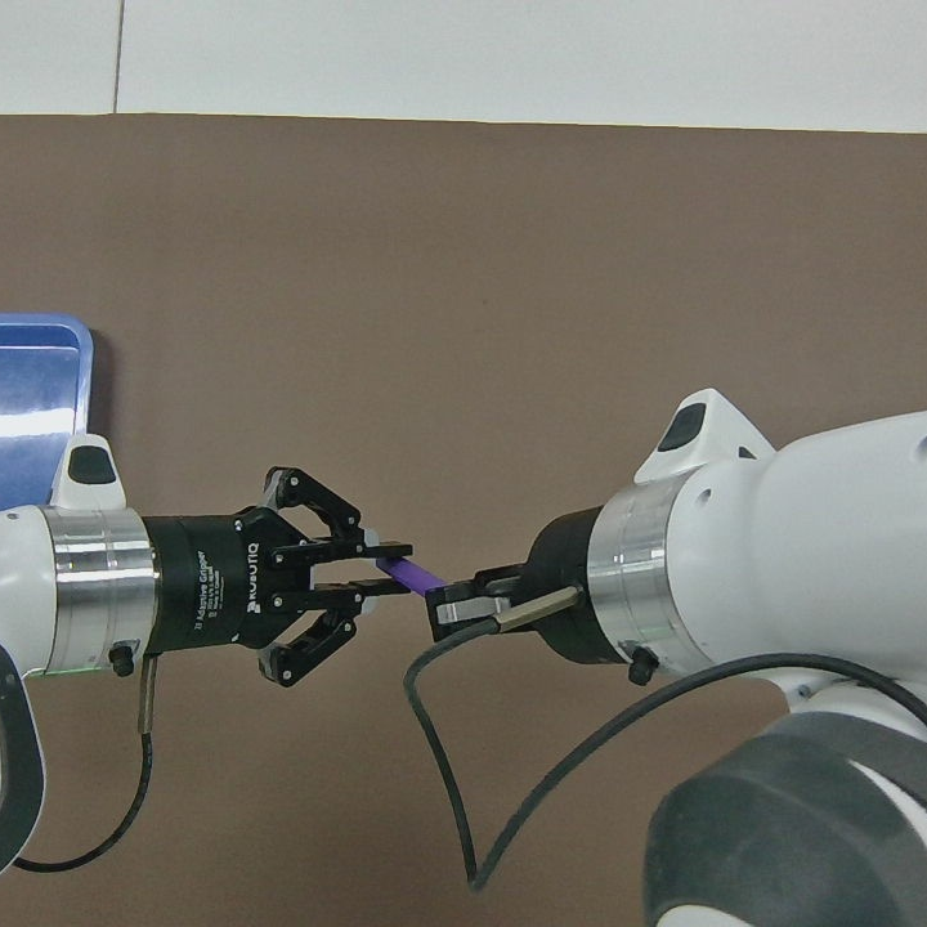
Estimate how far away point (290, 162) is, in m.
0.926
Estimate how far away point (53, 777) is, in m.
0.823
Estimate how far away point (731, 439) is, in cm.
40.2
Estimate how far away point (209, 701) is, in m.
0.848
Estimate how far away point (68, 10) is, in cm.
94.6
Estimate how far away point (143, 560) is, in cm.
45.2
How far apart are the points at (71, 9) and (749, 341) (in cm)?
80.4
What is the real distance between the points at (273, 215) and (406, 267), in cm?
15.0
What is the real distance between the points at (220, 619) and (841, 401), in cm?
66.9
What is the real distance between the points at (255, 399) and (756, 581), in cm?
67.8
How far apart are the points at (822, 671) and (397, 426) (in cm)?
61.9
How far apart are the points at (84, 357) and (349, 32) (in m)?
0.443
